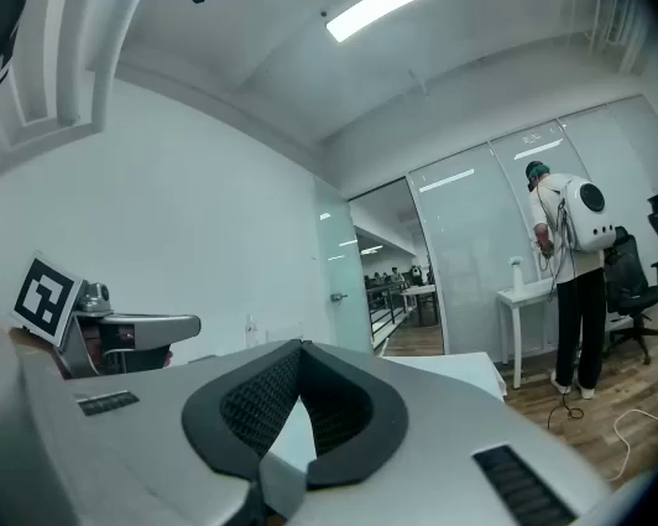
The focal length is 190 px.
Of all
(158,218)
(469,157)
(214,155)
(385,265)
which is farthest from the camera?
(385,265)

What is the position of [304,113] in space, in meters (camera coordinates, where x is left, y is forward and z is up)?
(0.275, 2.045, 2.008)

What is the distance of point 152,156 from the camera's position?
2.309 feet

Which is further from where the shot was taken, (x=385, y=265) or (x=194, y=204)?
(x=385, y=265)

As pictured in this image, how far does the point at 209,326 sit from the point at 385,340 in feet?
9.912

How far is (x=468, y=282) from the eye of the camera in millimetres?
1753

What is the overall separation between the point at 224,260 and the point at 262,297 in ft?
1.194

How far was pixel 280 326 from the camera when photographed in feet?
4.240

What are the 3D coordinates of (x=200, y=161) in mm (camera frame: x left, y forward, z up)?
(855, 972, 679)

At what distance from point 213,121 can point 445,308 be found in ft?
9.198

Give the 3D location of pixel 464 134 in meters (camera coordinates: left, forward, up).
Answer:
(-1.672, 1.710, 1.463)

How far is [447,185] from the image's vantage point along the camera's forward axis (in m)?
1.875

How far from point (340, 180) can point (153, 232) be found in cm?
248.7

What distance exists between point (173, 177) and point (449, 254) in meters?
2.485

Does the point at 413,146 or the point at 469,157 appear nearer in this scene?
the point at 469,157

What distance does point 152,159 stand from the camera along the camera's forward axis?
705mm

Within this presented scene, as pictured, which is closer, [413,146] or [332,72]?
[332,72]

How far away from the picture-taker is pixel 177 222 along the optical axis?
2.704ft

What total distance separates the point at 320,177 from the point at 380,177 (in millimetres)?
878

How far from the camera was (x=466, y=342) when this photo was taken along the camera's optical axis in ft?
5.605

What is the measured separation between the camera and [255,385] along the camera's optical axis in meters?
0.074

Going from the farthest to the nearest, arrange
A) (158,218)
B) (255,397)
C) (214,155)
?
(214,155)
(158,218)
(255,397)

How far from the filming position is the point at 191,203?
0.898 m
